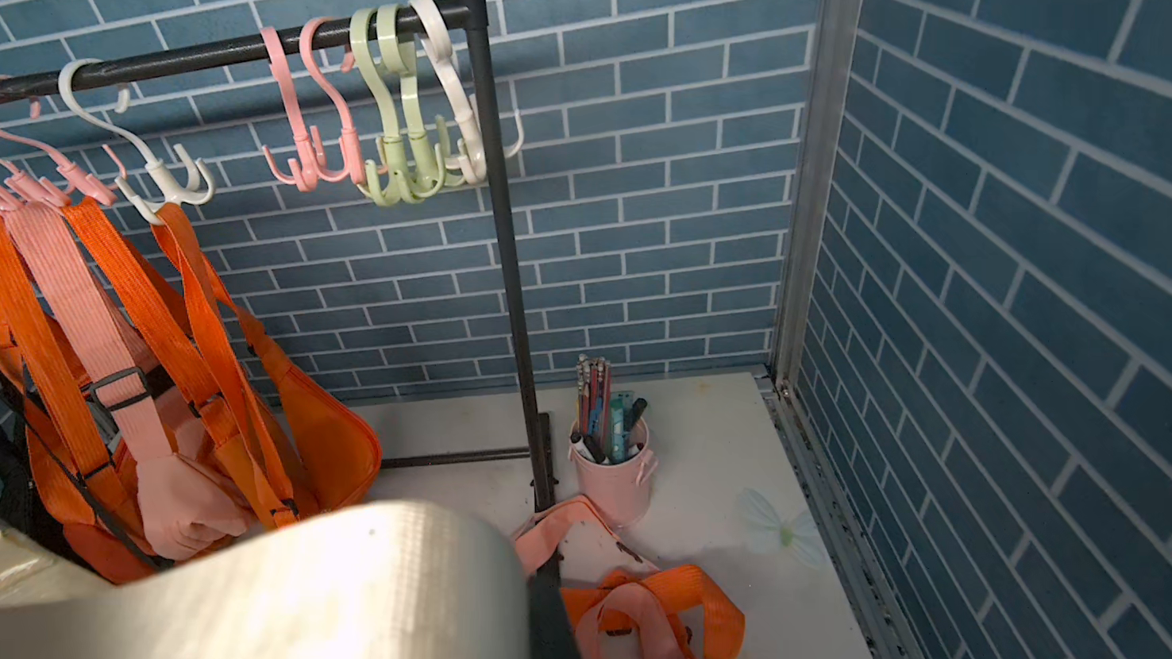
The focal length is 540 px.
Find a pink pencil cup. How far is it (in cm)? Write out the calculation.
Location: (617, 484)
Edge pixels: (585, 494), (657, 461)
Span in pixels = √((657 − 585)² + (494 − 461)²) = 79 px
Physical span ≈ 9.6 cm
Depth = focal length × physical span / span in pixels = 540 × 9.6 / 79 = 65.6 cm
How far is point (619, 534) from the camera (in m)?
0.68
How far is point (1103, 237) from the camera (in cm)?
32.9
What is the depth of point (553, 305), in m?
0.84
